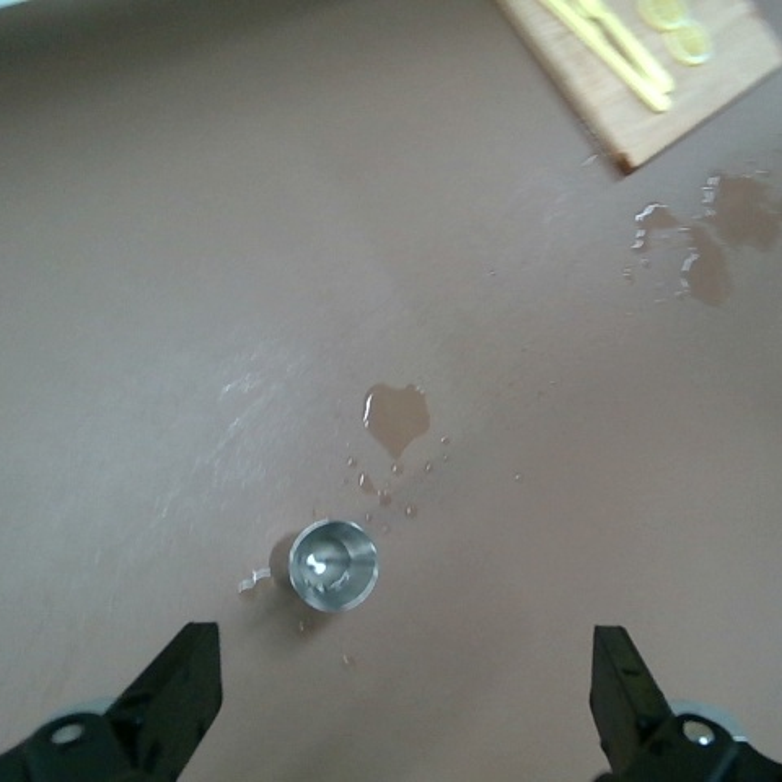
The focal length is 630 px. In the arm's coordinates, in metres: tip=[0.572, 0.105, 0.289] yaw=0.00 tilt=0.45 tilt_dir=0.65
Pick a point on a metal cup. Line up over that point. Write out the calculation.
Metal cup: at (333, 562)
Going straight down, the gripper lands at: (305, 577)
Error right in the picture: about 0.016 m
Error up in the picture: about 0.007 m
Picture right, in the arm's axes = (cos(yaw), sin(yaw)) = (cos(0.00), sin(0.00)) = (1.000, 0.000)
Picture up, in the arm's axes = (-sin(yaw), cos(yaw)) = (0.000, 1.000)
Move = error right * picture right + error up * picture up = 0.016 * (1.000, 0.000) + 0.007 * (0.000, 1.000) = (0.016, 0.007) m
Target = tip + move = (0.572, 0.105) + (0.016, 0.007) = (0.588, 0.112) m
Distance to move = sqrt(0.016^2 + 0.007^2) = 0.017 m
Already lined up (within 0.02 m)? 0.017 < 0.02, so yes
